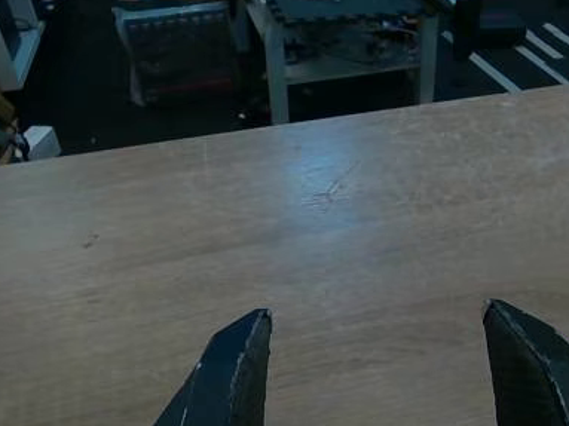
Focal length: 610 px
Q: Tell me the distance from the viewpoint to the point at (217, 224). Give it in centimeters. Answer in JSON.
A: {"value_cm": 32.2}
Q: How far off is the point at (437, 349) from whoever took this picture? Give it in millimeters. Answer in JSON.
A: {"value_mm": 240}
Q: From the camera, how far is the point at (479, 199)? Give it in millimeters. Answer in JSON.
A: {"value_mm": 323}
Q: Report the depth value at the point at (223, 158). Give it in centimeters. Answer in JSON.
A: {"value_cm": 37.8}
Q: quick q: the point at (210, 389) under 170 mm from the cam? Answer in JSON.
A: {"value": true}
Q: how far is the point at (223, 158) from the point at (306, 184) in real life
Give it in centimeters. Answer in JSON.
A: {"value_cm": 6.1}
